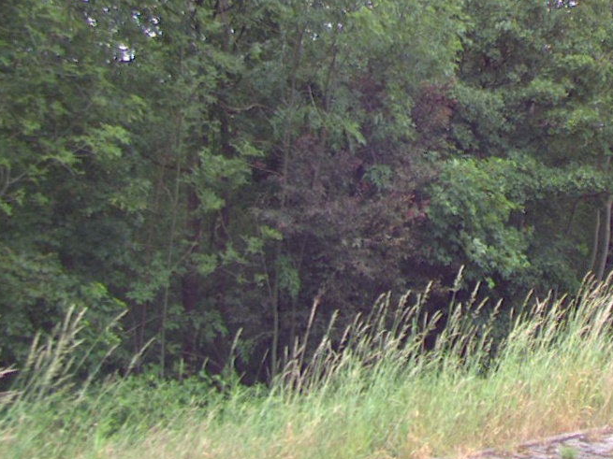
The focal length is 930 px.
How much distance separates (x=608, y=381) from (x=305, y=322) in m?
6.58

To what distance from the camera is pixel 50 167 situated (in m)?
11.6

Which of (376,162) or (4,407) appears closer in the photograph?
(4,407)

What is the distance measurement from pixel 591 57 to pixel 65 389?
889 centimetres

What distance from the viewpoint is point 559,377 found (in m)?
6.83

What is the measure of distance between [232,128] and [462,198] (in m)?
4.35

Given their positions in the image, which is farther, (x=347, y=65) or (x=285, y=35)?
(x=347, y=65)

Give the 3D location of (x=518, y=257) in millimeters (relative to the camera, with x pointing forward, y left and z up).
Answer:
(13354, -3089, -387)

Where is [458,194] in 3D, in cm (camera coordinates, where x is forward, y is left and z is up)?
(1241, -206, 45)

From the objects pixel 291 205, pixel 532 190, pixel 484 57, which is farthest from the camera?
pixel 484 57

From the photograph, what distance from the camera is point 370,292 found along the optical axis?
1355 centimetres

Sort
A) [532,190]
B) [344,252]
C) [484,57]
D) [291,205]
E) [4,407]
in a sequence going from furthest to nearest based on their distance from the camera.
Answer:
[484,57] → [532,190] → [291,205] → [344,252] → [4,407]

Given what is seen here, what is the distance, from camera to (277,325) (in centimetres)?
1340

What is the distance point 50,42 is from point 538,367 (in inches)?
238

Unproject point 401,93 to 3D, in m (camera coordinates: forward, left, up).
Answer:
(12.30, -1.27, 1.75)

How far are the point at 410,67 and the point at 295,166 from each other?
2014 millimetres

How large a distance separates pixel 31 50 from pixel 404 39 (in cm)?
503

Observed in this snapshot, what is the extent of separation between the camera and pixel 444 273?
1572cm

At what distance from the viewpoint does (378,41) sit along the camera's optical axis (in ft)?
41.0

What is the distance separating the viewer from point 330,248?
42.2 feet

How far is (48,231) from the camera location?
11.0m

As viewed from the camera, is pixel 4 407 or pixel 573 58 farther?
pixel 573 58

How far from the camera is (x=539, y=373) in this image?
676cm
